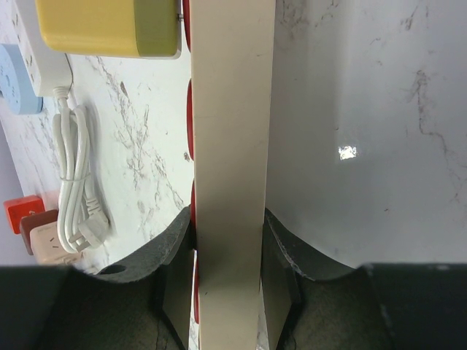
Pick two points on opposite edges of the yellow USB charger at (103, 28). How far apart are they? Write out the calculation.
Actual size ≈ 5.3 cm
Opposite edges: (40, 28), (178, 28)
Size in the image = 178 - 40 = 138 px
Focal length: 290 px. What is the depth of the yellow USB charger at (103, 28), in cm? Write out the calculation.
Distance = focal length · actual size / size in the image = 290 · 5.3 / 138 = 11.1 cm
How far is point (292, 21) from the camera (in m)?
0.12
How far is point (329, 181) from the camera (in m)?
0.13
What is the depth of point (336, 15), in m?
0.11
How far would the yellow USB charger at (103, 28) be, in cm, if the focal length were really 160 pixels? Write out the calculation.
Distance = focal length · actual size / size in the image = 160 · 5.3 / 138 = 6.1 cm
